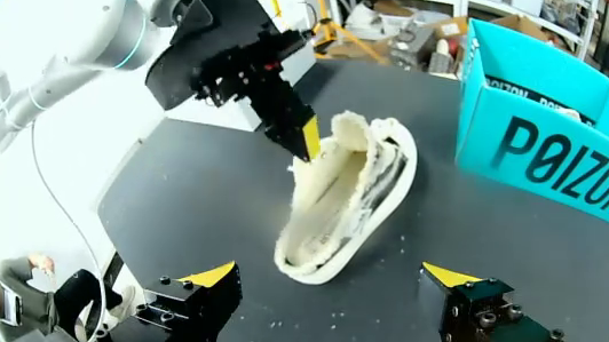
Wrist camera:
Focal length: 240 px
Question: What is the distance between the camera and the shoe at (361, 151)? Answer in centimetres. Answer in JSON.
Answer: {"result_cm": 30.4}

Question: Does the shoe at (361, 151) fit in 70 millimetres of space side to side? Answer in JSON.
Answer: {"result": false}

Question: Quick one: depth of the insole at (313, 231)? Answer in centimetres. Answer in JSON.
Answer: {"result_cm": 29.2}

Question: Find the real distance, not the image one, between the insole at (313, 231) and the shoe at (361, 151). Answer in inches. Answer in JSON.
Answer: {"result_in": 4.6}

